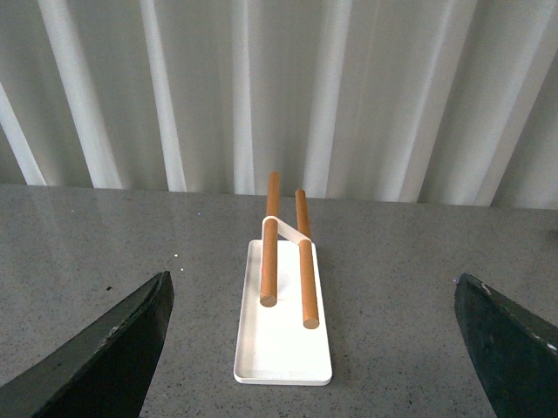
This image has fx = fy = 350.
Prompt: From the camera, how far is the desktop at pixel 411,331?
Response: Roughly 0.436 m.

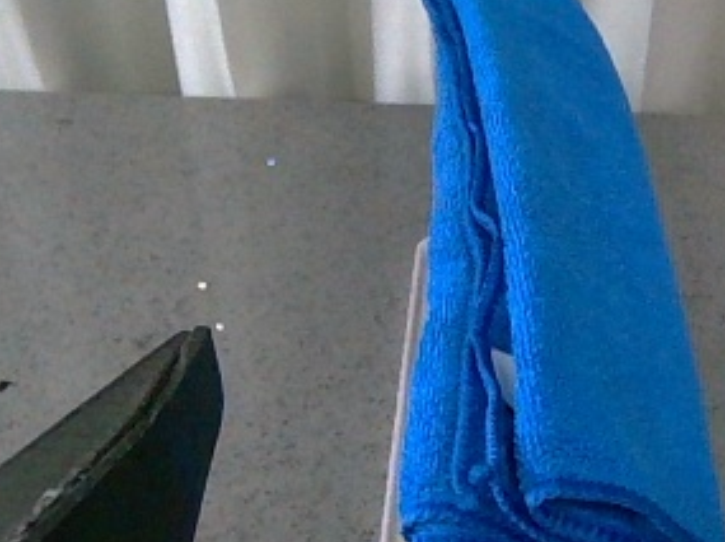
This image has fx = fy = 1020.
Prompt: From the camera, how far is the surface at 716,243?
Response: Roughly 0.576 m.

